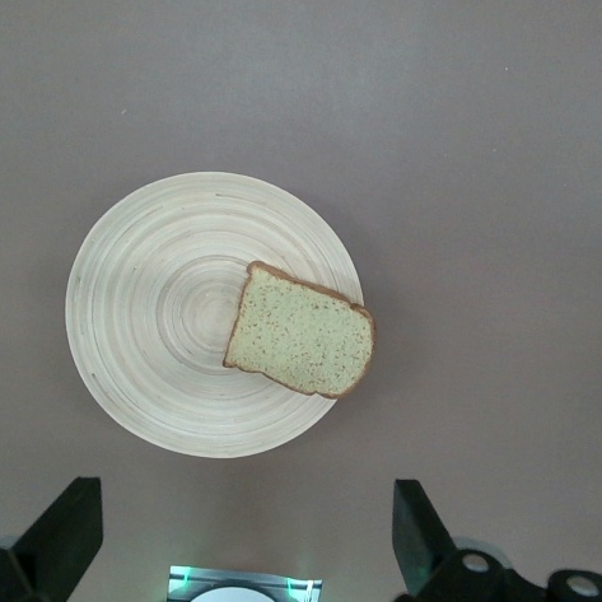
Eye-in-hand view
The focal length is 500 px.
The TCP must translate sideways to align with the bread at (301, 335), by 29 mm to the right.
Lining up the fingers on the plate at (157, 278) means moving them 118 mm to the left and 57 mm up.
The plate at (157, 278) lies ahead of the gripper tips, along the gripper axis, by 347 mm.
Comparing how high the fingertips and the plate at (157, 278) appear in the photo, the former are lower.
